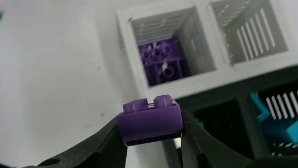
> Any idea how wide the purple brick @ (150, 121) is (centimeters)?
About 3.2cm.
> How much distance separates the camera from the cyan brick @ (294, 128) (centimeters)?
About 26.4cm.
